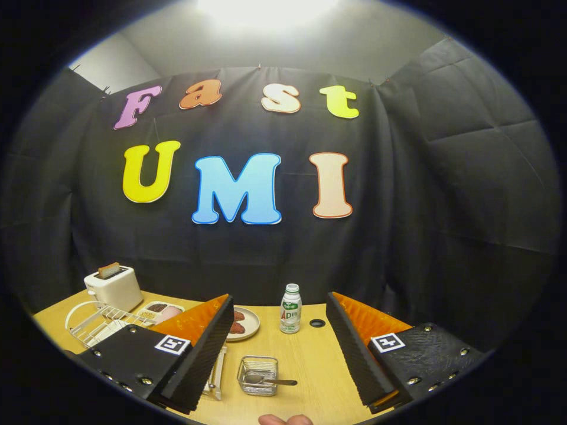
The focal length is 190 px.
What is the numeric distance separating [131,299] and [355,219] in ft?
3.156

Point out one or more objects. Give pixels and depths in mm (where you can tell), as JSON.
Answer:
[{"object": "small square metal mesh basket", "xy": [257, 375]}, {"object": "white boxy toaster", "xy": [113, 287]}, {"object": "white wire dish rack", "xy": [96, 321]}, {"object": "light wood-grain desk", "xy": [312, 360], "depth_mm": 348}, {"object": "divided pale snack tray", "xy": [161, 310], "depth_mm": 510}, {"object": "small white plastic bottle", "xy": [290, 309], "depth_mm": 471}]

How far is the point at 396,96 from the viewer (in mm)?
693

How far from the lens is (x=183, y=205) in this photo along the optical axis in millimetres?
691

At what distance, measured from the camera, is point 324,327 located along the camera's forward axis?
521 millimetres

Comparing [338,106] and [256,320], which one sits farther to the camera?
[338,106]

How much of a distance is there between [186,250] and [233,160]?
0.446 metres

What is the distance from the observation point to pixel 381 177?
771 mm

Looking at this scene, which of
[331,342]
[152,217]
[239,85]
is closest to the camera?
[331,342]

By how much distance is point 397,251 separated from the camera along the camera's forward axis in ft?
2.453

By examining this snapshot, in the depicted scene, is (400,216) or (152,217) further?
(400,216)

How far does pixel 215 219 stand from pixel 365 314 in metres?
0.679

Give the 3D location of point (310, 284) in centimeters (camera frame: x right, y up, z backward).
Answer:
(11.2, -33.1, -72.6)

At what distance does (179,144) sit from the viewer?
2.286ft

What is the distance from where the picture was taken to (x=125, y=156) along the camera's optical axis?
2.144ft

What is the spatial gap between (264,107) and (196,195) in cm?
53.0

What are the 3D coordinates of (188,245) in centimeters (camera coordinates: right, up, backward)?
(-37.3, -14.5, -68.8)

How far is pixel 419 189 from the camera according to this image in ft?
2.147
